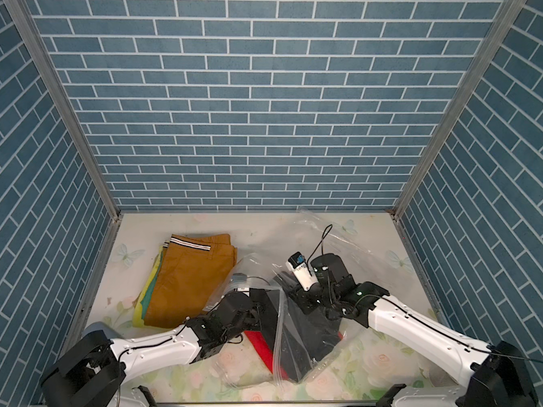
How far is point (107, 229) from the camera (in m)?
1.231
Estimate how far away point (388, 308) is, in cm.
55.2
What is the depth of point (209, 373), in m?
0.832
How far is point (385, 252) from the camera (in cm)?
110.7
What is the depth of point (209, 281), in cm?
91.6
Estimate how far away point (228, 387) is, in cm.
80.2
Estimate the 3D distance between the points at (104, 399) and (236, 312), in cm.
28.6
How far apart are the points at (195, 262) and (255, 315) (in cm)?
34.6
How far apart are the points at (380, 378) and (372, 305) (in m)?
0.399
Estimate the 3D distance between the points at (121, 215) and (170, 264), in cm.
47.1
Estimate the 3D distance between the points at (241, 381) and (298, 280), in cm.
33.3
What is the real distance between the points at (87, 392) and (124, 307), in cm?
56.1
